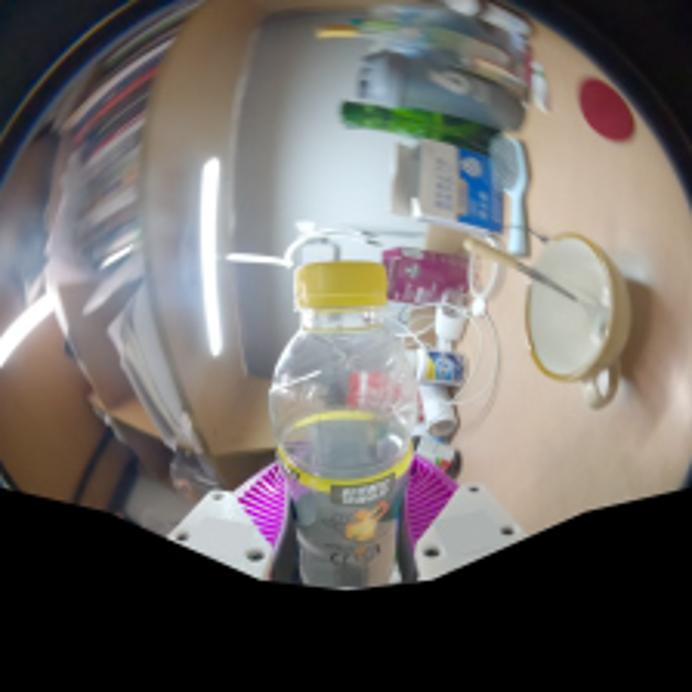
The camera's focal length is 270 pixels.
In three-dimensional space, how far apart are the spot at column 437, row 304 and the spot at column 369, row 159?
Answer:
365 mm
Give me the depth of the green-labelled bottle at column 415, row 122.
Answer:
284 mm
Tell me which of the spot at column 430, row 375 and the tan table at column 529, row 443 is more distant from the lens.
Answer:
The spot at column 430, row 375
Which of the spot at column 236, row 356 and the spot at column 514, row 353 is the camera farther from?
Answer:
The spot at column 236, row 356
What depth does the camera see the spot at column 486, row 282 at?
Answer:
374 mm
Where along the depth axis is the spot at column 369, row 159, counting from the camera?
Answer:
501 mm
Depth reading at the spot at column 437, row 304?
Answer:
458 mm
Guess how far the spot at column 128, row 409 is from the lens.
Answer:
511 mm
